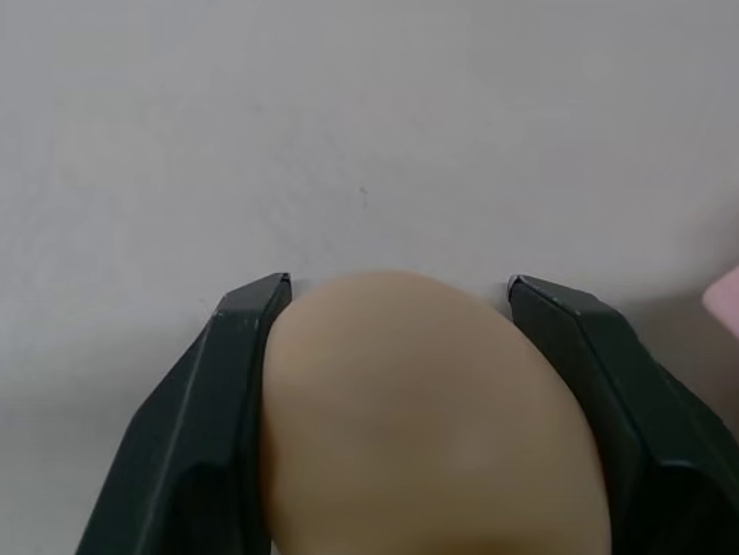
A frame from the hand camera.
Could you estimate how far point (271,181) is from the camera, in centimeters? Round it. approximately 12 centimeters
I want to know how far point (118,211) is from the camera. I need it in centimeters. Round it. approximately 12 centimeters
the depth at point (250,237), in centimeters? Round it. approximately 11 centimeters
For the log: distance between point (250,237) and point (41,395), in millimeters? approximately 45 millimeters
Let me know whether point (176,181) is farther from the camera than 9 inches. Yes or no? no
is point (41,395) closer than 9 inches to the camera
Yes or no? yes
